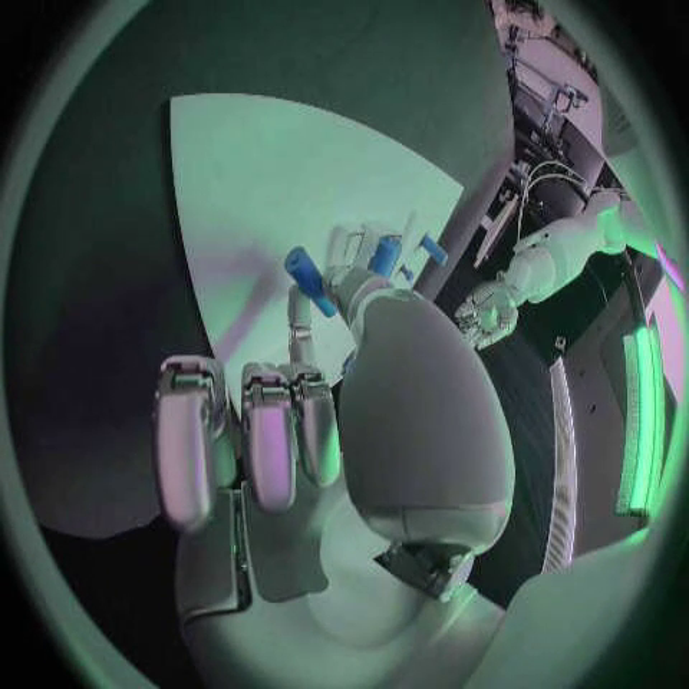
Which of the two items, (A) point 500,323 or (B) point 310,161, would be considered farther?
(A) point 500,323

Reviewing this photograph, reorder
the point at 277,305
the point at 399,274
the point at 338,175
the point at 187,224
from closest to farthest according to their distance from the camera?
the point at 187,224 → the point at 338,175 → the point at 277,305 → the point at 399,274

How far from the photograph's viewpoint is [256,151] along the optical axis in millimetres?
72

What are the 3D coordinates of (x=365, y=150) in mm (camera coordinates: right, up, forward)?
(19, 111, 111)

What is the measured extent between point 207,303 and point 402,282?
0.946 feet

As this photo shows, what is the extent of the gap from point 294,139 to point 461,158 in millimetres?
259

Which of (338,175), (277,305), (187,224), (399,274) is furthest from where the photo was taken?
(399,274)

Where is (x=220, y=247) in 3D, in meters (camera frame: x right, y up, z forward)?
(-0.067, 0.044, 0.091)

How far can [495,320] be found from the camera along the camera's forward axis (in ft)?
1.063

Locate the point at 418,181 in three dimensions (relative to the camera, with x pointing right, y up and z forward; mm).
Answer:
(86, 141, 171)

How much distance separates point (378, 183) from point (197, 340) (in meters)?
0.174

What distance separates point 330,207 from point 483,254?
5.431 feet

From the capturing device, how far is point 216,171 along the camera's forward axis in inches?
2.57

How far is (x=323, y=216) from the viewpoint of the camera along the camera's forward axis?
13.0 cm

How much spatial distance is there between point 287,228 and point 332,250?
52 mm

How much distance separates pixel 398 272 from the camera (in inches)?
10.50

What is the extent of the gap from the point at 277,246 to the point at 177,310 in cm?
7.3

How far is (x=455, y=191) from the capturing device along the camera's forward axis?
0.800ft

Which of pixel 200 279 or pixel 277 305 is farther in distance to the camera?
pixel 277 305

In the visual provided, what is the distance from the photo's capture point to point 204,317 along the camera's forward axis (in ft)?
0.358

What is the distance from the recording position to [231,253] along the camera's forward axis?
0.325ft

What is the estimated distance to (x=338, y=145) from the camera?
0.320 ft

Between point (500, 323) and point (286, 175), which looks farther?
point (500, 323)
